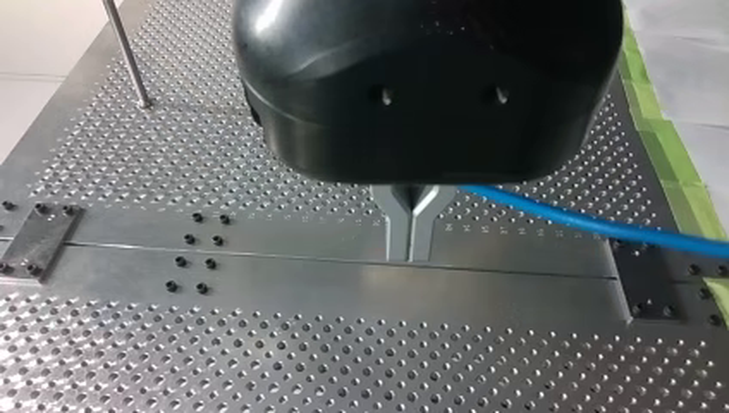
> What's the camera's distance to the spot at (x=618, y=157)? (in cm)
65.3
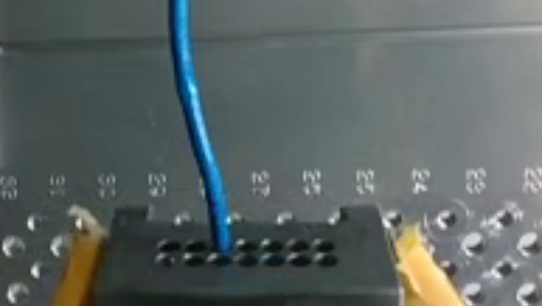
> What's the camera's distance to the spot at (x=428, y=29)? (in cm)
30.5
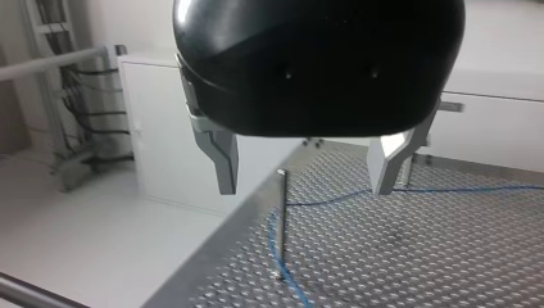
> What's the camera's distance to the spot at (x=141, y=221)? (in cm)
180.4
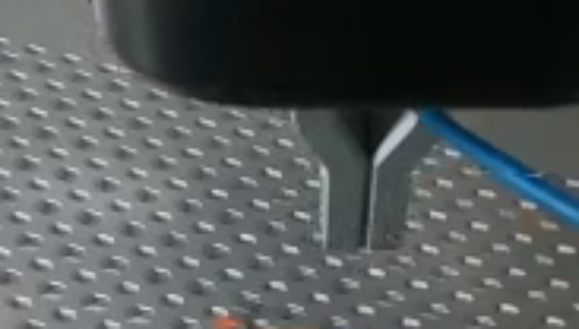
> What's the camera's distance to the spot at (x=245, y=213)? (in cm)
43.9
